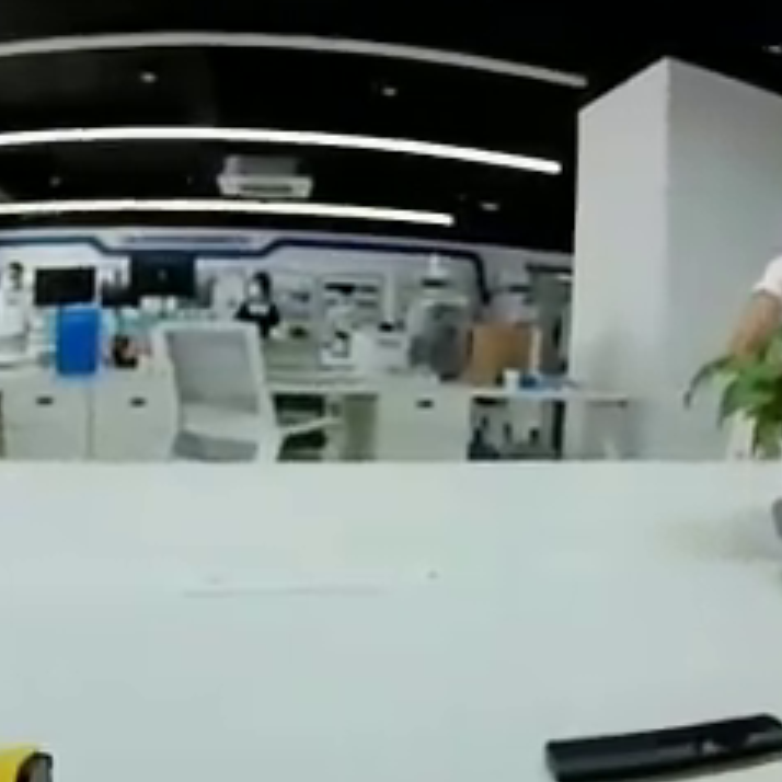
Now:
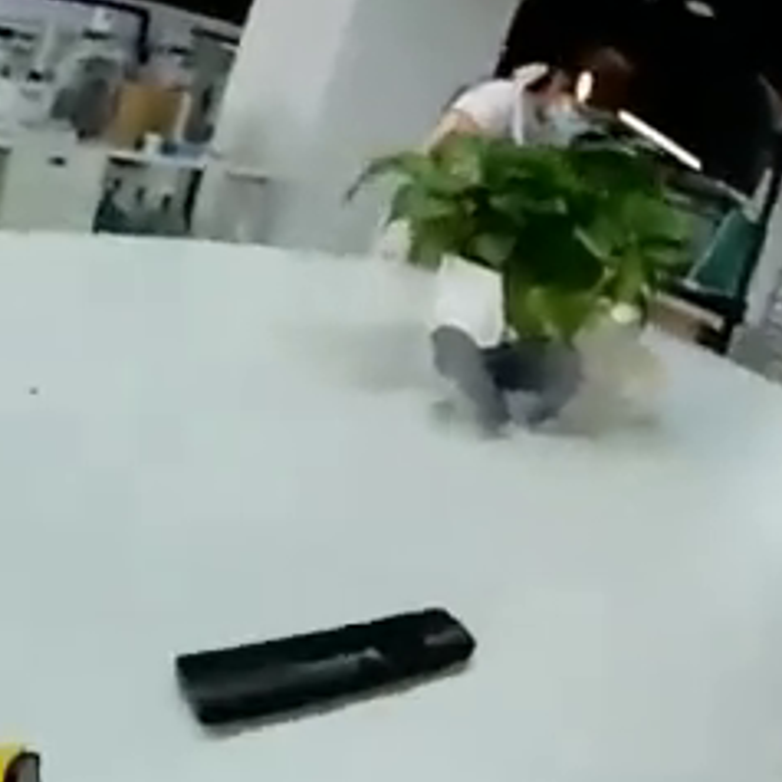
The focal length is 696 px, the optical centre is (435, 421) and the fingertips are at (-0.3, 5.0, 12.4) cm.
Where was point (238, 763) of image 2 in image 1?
out of view
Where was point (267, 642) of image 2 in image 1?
[623, 734]
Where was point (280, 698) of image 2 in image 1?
[630, 771]
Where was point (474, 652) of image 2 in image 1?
out of view
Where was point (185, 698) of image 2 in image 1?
[551, 770]
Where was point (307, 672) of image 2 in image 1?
[653, 755]
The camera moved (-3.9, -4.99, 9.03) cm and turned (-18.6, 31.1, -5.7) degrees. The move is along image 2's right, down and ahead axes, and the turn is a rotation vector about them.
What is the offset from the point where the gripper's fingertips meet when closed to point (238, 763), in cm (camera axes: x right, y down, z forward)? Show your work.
Same point in image 1: out of view, so can't triangulate
Depth by eye ≈ 24.9 cm
Right of the camera ≈ -8.0 cm
Down from the camera ≈ 13.8 cm
Offset = (right, down, depth) − fingertips = (-8.0, 13.8, 24.9) − (-0.3, 5.0, 12.4) = (-7.7, 8.8, 12.5) cm
Between the fingers? no
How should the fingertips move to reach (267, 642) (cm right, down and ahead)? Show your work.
Same point in image 1: (623, 734)
Lens distortion: too large to triangulate
Depth by eye ≈ 30.9 cm
Right of the camera ≈ -7.9 cm
Down from the camera ≈ 10.4 cm
Offset = (right, down, depth) − fingertips = (-7.9, 10.4, 30.9) − (-0.3, 5.0, 12.4) = (-7.6, 5.4, 18.5) cm
Between the fingers? no
